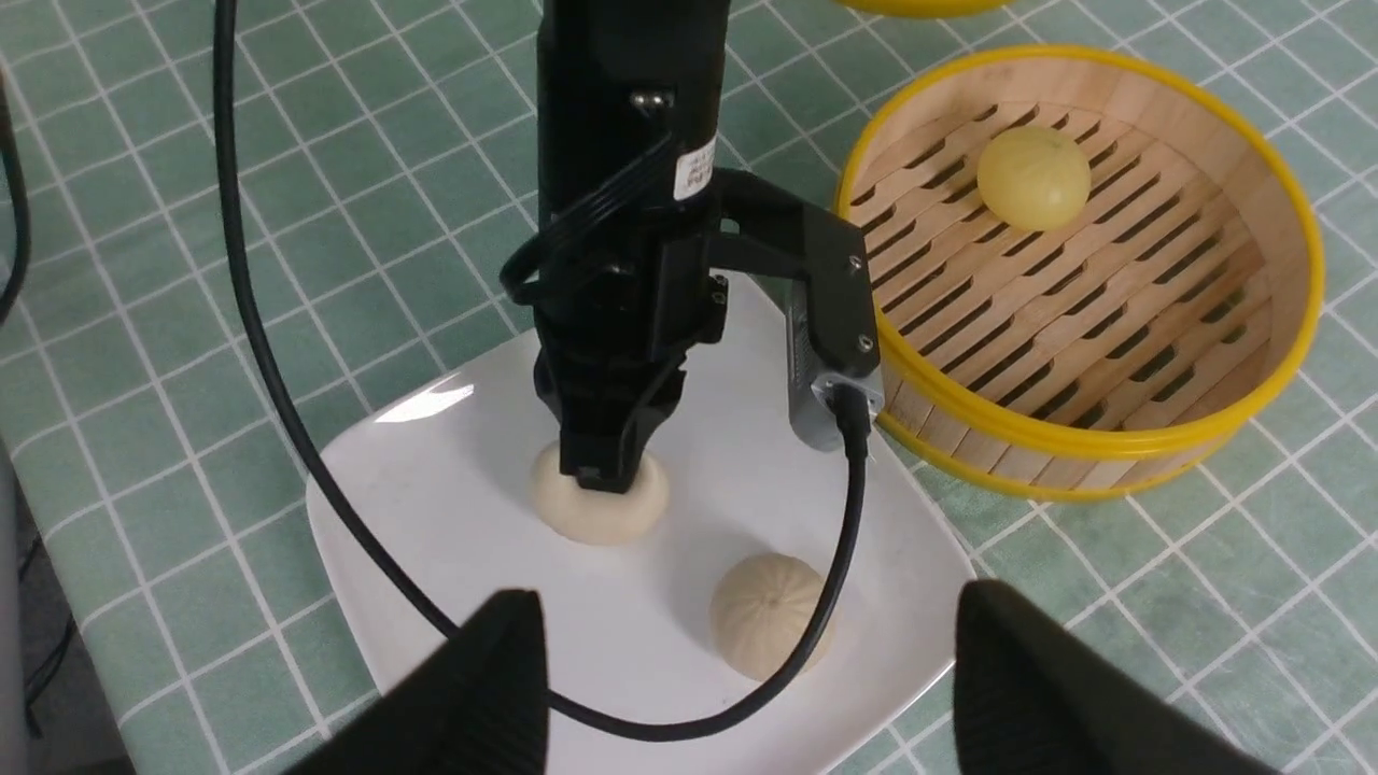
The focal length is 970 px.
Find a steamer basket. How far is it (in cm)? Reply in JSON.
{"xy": [1093, 340], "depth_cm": 47.8}
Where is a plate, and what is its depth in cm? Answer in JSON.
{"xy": [433, 459], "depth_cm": 46.7}
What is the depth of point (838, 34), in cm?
60.7
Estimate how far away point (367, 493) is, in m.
0.458
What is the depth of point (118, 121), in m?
0.568
